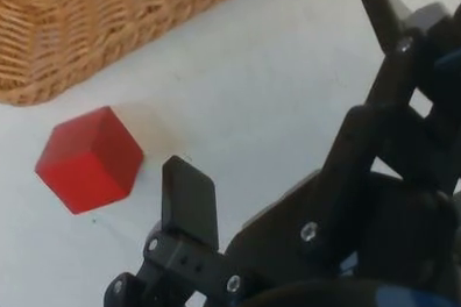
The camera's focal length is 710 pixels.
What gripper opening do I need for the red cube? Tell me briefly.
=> Somewhere near 68 millimetres.
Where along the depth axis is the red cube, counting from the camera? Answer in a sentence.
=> The depth is 466 millimetres.
